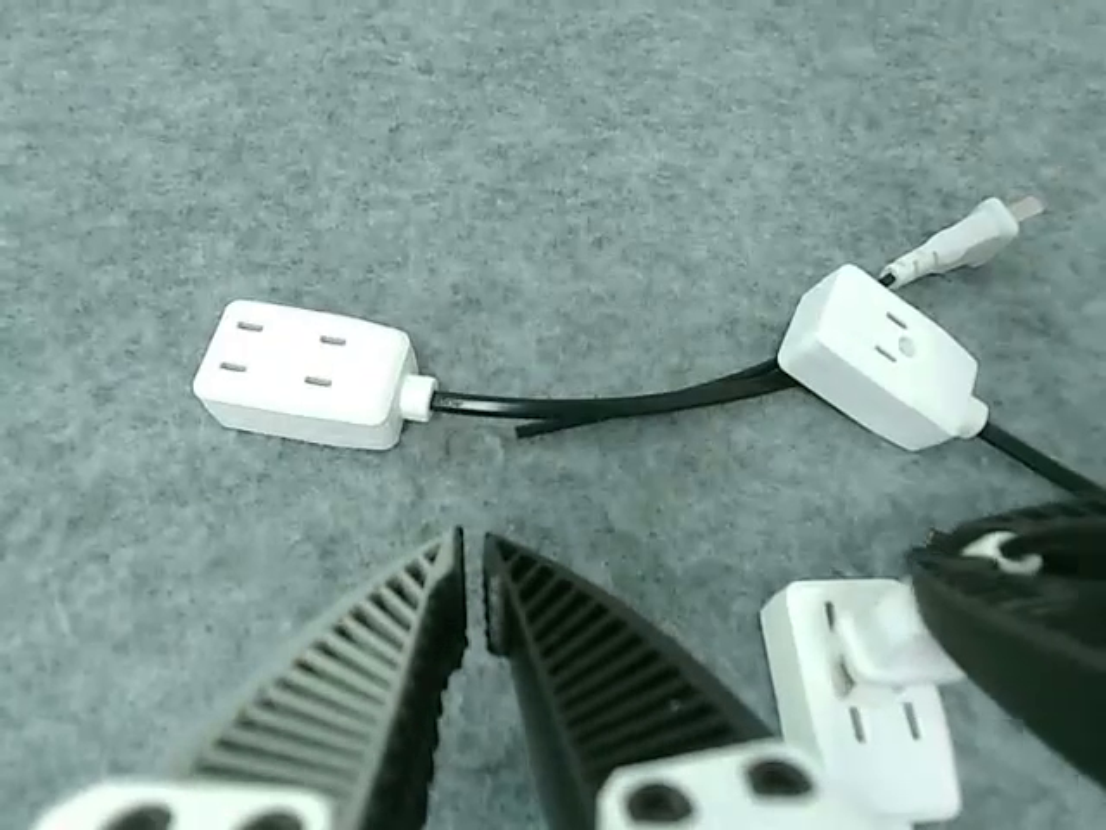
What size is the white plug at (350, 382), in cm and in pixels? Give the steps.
Actual span ≈ 5.6 cm
Endpoints: (205, 357), (431, 397)
Span in the image = √((431 - 205)² + (397 - 357)²) = 230 px
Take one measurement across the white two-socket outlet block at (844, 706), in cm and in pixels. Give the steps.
Actual span ≈ 3.2 cm
Endpoints: (781, 719), (936, 688)
Span in the image = √((936 - 781)² + (719 - 688)²) = 158 px
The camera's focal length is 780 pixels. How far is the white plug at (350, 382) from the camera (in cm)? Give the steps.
Distance = focal length · actual span / span in the image = 780 · 5.6 / 230 = 19.0 cm
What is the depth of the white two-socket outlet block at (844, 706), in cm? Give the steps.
Distance = focal length · actual span / span in the image = 780 · 3.2 / 158 = 15.8 cm
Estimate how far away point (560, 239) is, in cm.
24.9
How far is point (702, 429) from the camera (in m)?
0.216
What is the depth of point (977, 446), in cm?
22.0
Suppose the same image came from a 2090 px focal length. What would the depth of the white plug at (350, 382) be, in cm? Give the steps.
Distance = focal length · actual span / span in the image = 2090 · 5.6 / 230 = 50.9 cm
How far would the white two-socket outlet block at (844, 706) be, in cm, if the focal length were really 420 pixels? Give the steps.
Distance = focal length · actual span / span in the image = 420 · 3.2 / 158 = 8.5 cm
